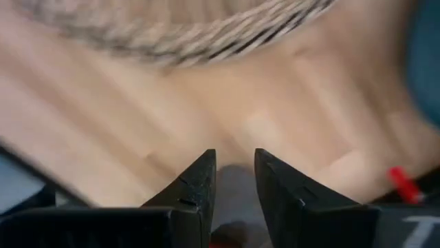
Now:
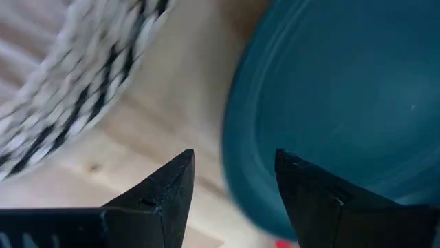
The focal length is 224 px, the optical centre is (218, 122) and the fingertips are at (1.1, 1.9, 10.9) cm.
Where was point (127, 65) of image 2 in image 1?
out of view
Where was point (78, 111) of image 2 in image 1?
[317, 3]
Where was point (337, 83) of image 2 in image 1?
out of view
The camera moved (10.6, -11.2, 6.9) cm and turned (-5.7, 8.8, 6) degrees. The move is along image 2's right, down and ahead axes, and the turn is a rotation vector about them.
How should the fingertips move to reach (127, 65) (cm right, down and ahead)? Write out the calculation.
Match in image 1: out of view, so can't triangulate
Depth by eye ≈ 9.6 cm
Right of the camera = (x − centre x) × depth / focal length = (127 − 218) × 9.6 / 224 = -3.9 cm
Down from the camera = (y − centre y) × depth / focal length = (65 − 122) × 9.6 / 224 = -2.4 cm
Offset = (right, down, depth) − fingertips = (-3.9, -2.4, 9.6) − (1.1, 1.9, 10.9) = (-5.0, -4.3, -1.3) cm
Is that point where the fingertips would close? no
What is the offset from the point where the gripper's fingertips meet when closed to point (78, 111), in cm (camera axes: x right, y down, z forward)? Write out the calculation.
Match in image 1: (317, 3)
Lens distortion: small
With the camera's turn undone = (317, 3) rotated by (5.7, -8.8, -6) degrees = (269, -28)
Disparity in x = 269 − 78 = 191 px
Pixels from centre = 269 − 218 = 51 px
Depth = (focal length × move right − pixels from centre × move ahead) / disparity = (224 × 10.6 − 51 × 6.9) / 191 = (2374.4 − 351.9) / 191 = 2022.5 / 191 = 10.6 cm
Right of the camera = (x − centre x) × depth / focal length = (78 − 218) × 10.6 / 224 = -6.6 cm
Down from the camera = (y − centre y) × depth / focal length = (111 − 122) × 10.6 / 224 = -0.5 cm
Offset = (right, down, depth) − fingertips = (-6.6, -0.5, 10.6) − (1.1, 1.9, 10.9) = (-7.7, -2.4, -0.3) cm
Is that point where the fingertips would close? no
